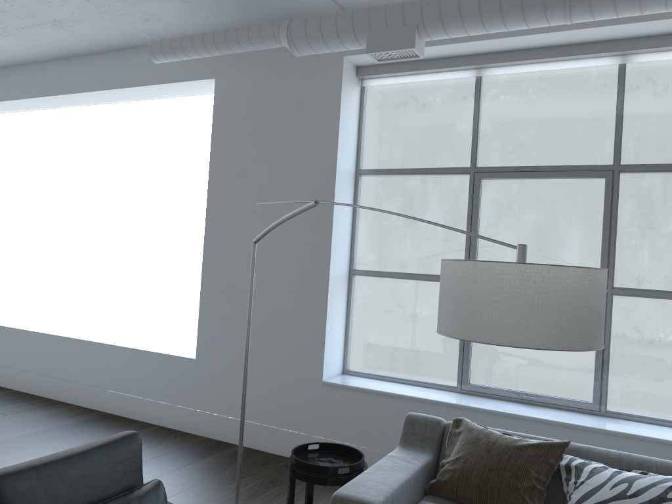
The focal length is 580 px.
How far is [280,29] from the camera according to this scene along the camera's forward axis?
3.64 metres

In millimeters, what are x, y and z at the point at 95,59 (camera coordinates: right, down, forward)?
(-2226, -1782, 5386)

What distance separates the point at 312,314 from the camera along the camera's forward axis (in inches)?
166

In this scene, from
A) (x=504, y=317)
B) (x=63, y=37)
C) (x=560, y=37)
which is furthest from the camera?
(x=63, y=37)

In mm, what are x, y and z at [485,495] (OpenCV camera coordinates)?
(647, 1056, 2521)

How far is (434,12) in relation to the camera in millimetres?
3161

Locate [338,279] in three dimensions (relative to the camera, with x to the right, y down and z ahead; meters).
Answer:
(0.02, 0.21, 4.31)

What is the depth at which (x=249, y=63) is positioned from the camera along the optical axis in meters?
4.59

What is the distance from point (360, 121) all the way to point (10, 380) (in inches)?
167

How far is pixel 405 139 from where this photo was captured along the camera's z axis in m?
16.9

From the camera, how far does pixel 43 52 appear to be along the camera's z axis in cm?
544

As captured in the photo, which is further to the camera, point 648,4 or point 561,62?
point 561,62

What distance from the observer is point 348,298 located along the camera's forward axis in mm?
4458

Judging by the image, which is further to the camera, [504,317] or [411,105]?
[411,105]

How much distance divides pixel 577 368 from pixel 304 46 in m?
16.8

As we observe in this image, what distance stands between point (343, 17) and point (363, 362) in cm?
1308

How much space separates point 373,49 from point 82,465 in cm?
256

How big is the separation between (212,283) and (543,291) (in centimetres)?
359

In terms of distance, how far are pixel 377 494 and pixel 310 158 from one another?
8.56ft

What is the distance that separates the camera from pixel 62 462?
80.8 inches

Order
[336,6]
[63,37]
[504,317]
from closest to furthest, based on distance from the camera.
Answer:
1. [504,317]
2. [336,6]
3. [63,37]

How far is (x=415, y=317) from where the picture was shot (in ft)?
53.2

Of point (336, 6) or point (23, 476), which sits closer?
point (23, 476)
